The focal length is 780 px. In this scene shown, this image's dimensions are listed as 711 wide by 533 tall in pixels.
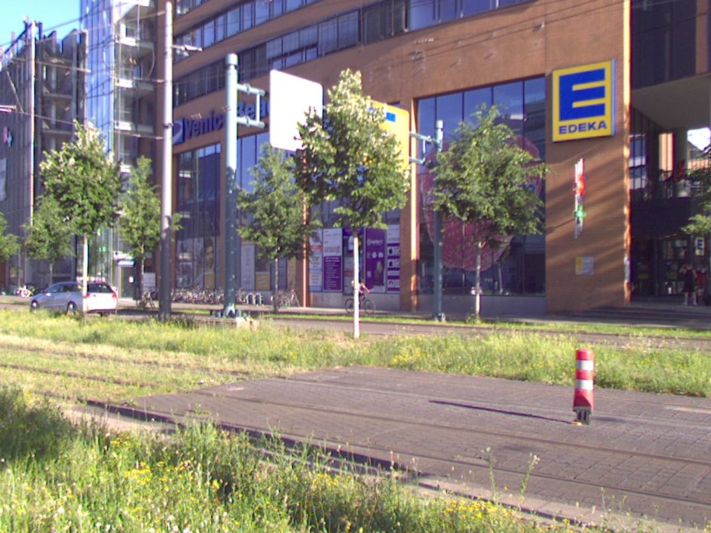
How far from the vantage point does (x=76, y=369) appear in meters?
14.1

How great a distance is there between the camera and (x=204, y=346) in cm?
1728

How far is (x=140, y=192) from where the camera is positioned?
40840 millimetres

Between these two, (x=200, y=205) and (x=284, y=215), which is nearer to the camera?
(x=284, y=215)

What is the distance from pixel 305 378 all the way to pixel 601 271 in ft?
76.0

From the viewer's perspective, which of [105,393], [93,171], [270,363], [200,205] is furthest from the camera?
[200,205]

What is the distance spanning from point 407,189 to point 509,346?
4297 mm

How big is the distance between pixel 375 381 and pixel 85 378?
468 cm

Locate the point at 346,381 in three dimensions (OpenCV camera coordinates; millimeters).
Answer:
(-156, 1811, 12614)

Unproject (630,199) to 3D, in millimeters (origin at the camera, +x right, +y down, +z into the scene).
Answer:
(11206, -2693, 33379)

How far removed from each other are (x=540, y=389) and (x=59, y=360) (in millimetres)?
9561

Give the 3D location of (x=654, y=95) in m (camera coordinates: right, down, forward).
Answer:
(13.66, -7.64, 37.39)

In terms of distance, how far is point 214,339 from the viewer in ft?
58.5

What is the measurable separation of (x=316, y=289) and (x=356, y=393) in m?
32.6

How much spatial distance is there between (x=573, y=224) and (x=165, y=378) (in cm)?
2499

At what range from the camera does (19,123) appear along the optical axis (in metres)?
67.6

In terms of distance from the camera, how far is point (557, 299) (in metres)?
34.4

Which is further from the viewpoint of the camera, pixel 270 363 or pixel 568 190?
pixel 568 190

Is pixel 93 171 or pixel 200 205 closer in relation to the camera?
pixel 93 171

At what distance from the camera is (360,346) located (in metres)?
15.5

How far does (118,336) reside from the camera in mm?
18915

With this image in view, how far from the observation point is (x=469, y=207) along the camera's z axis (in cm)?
2793

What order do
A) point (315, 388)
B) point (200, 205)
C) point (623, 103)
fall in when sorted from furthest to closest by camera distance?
1. point (200, 205)
2. point (623, 103)
3. point (315, 388)
